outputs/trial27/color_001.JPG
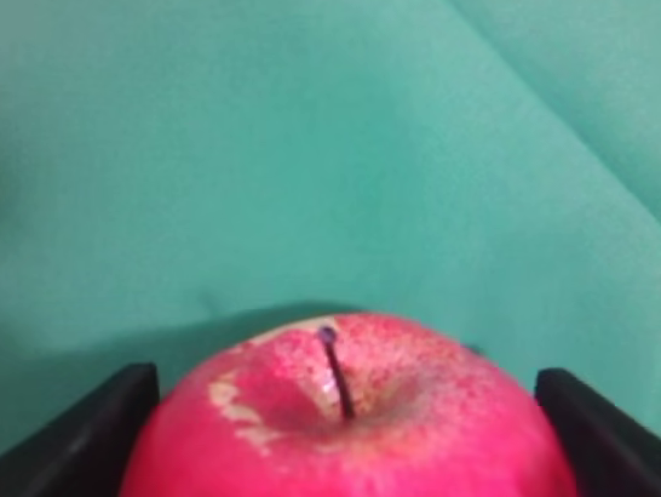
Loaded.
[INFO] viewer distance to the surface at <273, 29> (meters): 0.111
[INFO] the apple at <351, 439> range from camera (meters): 0.085
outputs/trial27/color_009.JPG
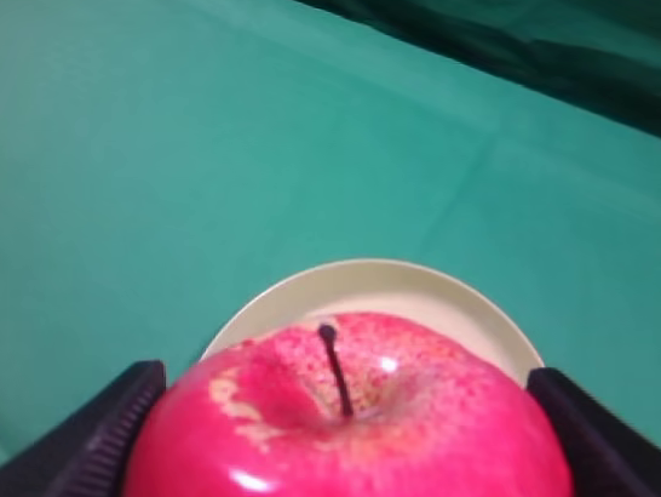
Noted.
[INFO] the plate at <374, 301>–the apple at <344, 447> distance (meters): 0.228
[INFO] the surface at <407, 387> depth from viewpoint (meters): 0.105
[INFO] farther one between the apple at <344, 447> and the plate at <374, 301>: plate
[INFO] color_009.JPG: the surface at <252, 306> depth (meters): 0.310
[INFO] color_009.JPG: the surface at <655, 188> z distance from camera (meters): 0.330
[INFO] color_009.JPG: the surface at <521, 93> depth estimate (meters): 0.364
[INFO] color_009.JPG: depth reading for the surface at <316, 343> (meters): 0.116
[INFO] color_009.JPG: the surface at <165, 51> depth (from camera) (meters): 0.397
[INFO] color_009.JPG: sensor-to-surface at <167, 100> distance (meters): 0.383
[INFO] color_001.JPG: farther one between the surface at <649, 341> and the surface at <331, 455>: surface at <649, 341>
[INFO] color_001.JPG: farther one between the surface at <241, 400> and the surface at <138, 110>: surface at <138, 110>
